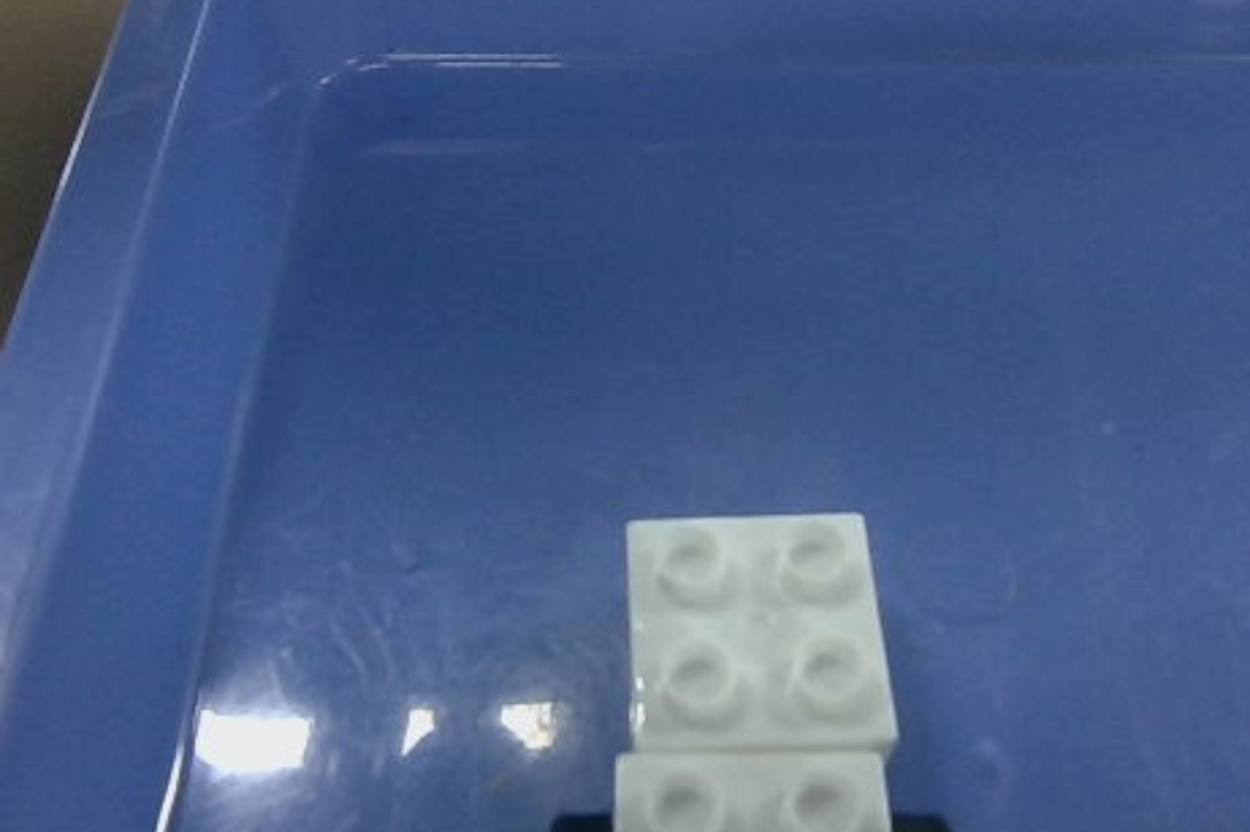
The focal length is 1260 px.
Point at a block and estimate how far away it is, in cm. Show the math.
Location: (755, 613)
Edge pixels: (633, 641), (879, 633)
Size in pixels = sqrt((879 - 633)**2 + (641 - 633)**2) = 246 px
True size ~ 3.1 cm
Depth = focal length * true size / size in pixels = 1260 * 3.1 / 246 = 15.9 cm
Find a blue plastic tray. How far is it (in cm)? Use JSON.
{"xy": [1045, 215], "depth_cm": 22.9}
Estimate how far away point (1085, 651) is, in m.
0.181
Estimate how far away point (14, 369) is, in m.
0.174
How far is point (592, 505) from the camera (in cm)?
19.4
